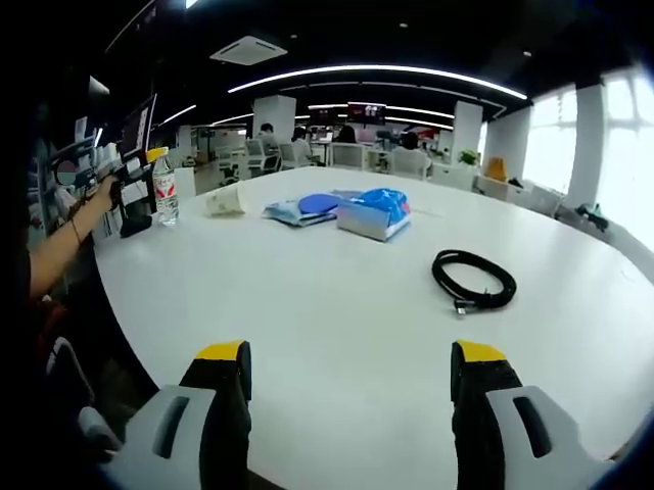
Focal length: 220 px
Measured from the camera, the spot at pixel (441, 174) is 127 in away.
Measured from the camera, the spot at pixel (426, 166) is 122 in away.
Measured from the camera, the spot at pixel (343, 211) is 15 in away.
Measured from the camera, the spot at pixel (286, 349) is 7 in away.
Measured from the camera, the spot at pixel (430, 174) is 129 in away.
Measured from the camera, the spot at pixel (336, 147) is 129 in away.
